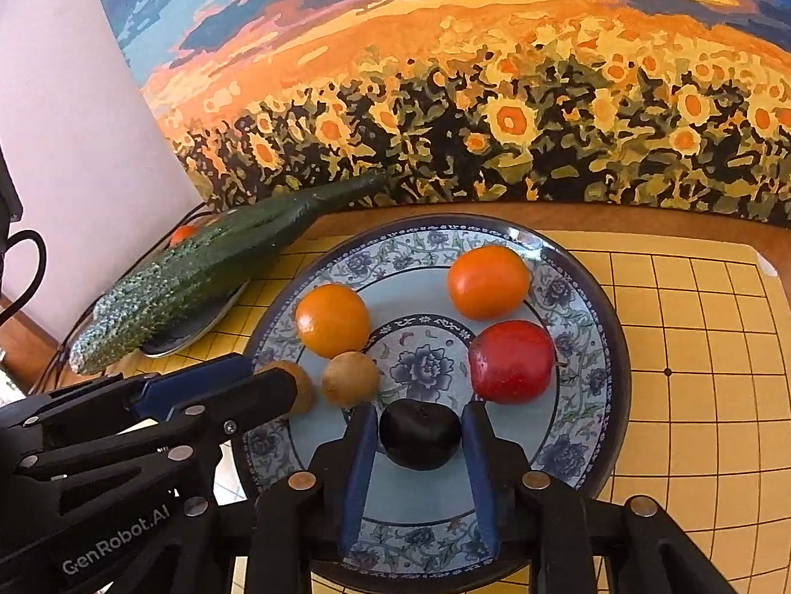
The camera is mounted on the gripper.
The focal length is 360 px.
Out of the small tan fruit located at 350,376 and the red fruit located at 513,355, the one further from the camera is the small tan fruit.
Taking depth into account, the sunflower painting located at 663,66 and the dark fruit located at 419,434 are 8 in apart.
